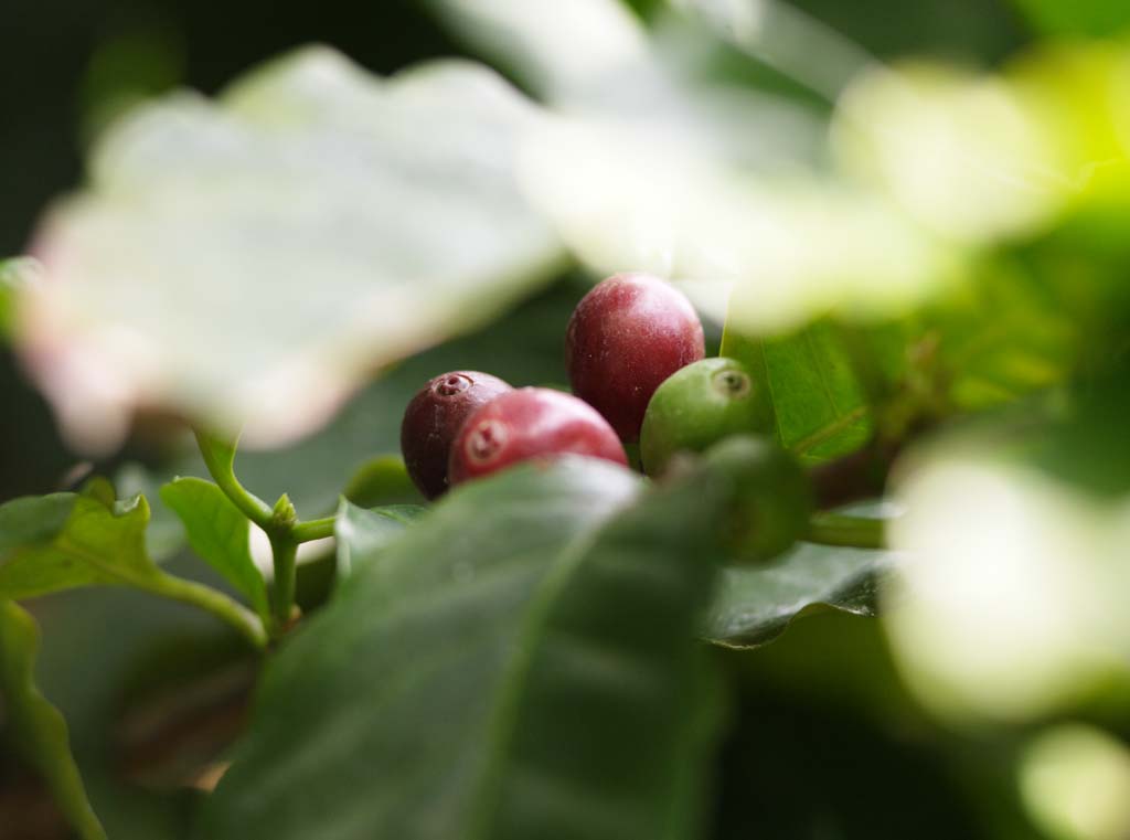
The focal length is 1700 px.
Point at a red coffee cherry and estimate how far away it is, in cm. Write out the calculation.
Pixel: (529, 433)
Edge pixels: (452, 447), (610, 426)
Apparent size = √((610 − 452)² + (447 − 426)²) = 159 px
True size ≈ 1.4 cm
Depth = focal length × true size / apparent size = 1700 × 1.4 / 159 = 15.0 cm
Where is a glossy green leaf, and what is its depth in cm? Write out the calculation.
Pixel: (283, 245)
Edge pixels: (25, 349), (535, 119)
Apparent size = √((535 − 25)² + (349 − 119)²) = 559 px
True size ≈ 4.1 cm
Depth = focal length × true size / apparent size = 1700 × 4.1 / 559 = 12.5 cm
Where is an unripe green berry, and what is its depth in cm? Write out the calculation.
Pixel: (702, 411)
Edge pixels: (640, 442), (756, 383)
Apparent size = √((756 − 640)² + (442 − 383)²) = 130 px
True size ≈ 1.2 cm
Depth = focal length × true size / apparent size = 1700 × 1.2 / 130 = 15.7 cm
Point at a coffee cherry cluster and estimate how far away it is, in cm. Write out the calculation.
Pixel: (604, 403)
Edge pixels: (401, 444), (736, 362)
Apparent size = √((736 − 401)² + (444 − 362)²) = 345 px
True size ≈ 3.5 cm
Depth = focal length × true size / apparent size = 1700 × 3.5 / 345 = 17.2 cm
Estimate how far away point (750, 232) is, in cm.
11.5
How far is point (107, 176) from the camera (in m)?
0.129
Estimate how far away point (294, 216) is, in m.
0.125
